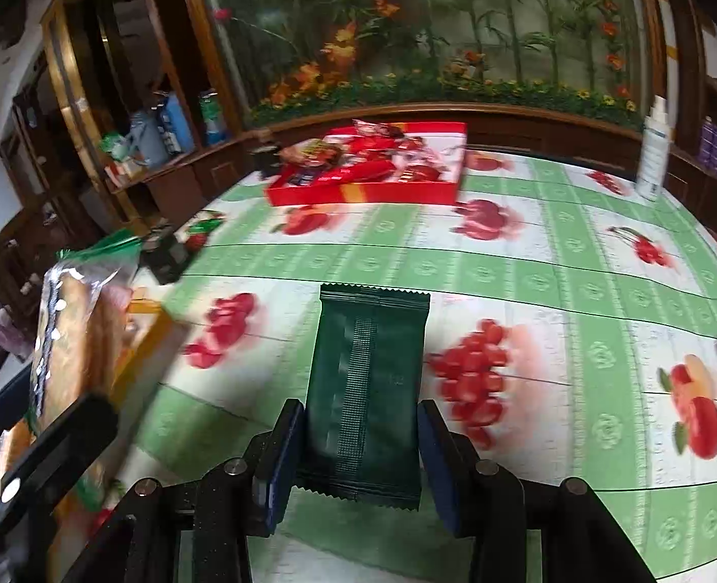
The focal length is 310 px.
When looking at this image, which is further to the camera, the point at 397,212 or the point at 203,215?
the point at 203,215

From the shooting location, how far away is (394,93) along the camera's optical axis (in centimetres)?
104.2

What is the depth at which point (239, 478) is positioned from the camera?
0.217 feet

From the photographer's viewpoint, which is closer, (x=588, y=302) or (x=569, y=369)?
(x=569, y=369)

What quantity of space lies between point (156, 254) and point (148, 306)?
0.110 m

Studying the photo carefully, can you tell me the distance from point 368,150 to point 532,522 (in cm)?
46.1

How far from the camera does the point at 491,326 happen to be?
0.679 feet

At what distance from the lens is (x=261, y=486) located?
6.5cm

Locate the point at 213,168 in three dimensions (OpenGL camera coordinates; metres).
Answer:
(-0.683, 0.602, -1.295)

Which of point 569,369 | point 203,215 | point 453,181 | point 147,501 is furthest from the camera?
point 203,215

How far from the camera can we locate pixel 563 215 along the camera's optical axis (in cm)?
30.0

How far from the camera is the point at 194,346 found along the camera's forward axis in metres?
0.249

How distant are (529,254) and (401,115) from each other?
0.988m

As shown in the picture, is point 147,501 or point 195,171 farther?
point 195,171

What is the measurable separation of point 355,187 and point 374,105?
3.097ft

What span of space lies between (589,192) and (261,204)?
19.04 inches

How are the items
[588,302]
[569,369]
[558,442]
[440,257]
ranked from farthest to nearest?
[440,257] → [588,302] → [569,369] → [558,442]

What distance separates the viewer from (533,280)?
234mm

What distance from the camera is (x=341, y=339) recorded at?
0.428 ft

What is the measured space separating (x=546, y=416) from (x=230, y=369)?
0.736ft

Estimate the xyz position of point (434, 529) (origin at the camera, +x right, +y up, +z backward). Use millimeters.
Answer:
(38, -116, -118)

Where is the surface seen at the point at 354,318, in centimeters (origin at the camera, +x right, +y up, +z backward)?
(-0.2, -1.2, -13.5)

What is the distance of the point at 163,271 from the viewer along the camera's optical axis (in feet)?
1.084
